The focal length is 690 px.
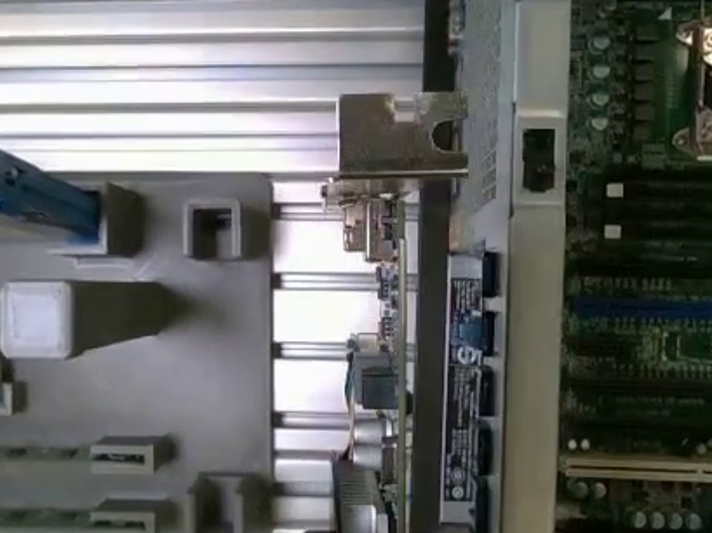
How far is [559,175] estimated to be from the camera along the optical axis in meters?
0.214

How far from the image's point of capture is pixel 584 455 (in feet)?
1.165

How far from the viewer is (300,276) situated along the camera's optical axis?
38.7 centimetres

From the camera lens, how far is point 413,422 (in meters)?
0.367

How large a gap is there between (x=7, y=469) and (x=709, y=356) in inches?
14.71

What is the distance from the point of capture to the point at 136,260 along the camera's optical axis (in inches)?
14.99

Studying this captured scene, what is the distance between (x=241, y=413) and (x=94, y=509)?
3.66 inches

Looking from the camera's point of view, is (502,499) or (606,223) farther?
(606,223)

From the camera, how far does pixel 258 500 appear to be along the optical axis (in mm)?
366

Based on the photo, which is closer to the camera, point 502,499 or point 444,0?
point 502,499

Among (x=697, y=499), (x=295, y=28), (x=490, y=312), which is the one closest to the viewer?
(x=490, y=312)

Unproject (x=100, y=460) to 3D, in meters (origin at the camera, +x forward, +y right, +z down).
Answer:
(0.354, -0.137, 0.104)

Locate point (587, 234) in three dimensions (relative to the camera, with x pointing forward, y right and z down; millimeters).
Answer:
(362, 119, -16)

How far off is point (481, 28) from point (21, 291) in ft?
0.666

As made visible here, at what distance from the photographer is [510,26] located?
8.72 inches

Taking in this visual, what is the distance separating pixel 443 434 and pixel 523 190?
0.620 feet

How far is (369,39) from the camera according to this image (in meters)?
0.392
